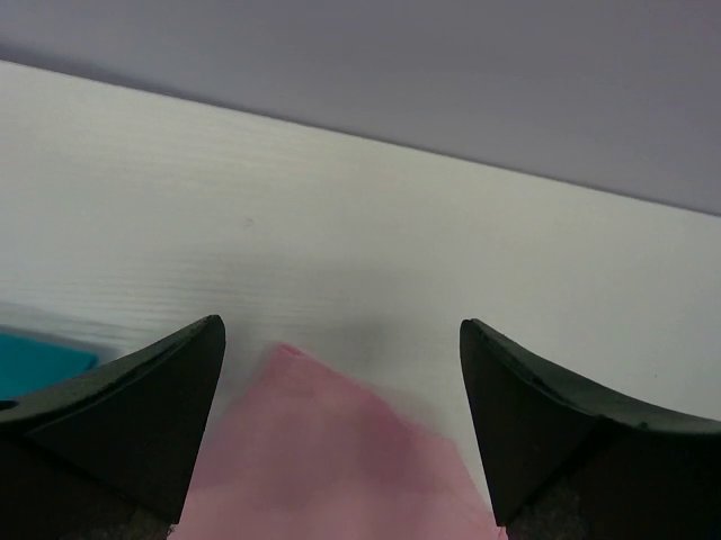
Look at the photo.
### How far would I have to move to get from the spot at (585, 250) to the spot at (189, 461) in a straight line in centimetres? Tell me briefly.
Around 24.3 centimeters, point to point.

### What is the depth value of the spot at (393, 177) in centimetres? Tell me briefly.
Approximately 23.5 centimeters.

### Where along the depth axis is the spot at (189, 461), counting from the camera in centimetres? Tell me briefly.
Looks like 11.9 centimeters.

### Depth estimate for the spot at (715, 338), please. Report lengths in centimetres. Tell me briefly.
Around 28.8 centimeters.

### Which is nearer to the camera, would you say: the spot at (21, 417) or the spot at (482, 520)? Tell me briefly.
The closer one is the spot at (21, 417).

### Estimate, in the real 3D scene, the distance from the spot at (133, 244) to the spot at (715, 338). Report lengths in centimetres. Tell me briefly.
It comes to 35.2 centimeters.

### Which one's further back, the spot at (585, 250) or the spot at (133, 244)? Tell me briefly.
The spot at (585, 250) is deeper.

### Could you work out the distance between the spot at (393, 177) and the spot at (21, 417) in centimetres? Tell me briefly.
19.7 centimeters

